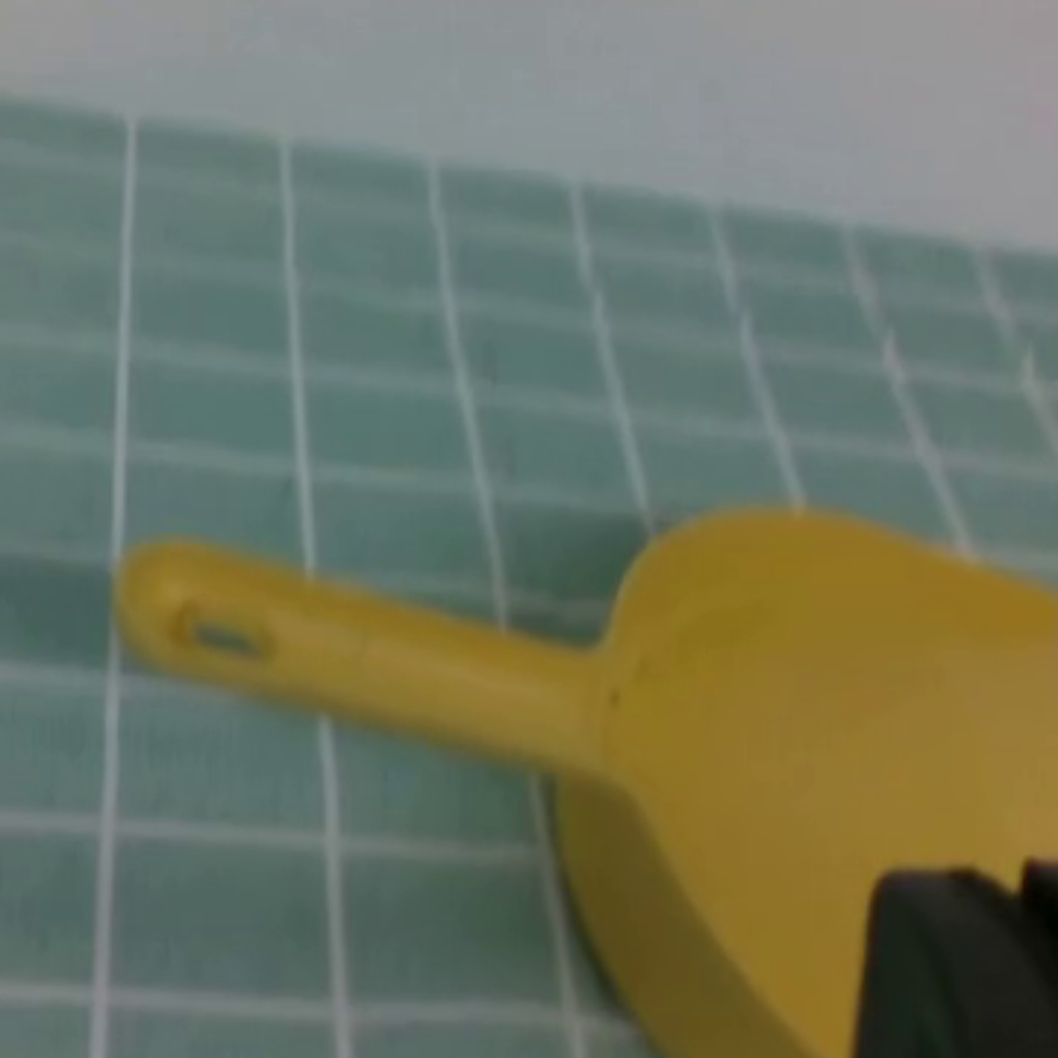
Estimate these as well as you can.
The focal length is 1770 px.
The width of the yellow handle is 2.7 cm.
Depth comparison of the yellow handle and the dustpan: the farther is the dustpan.
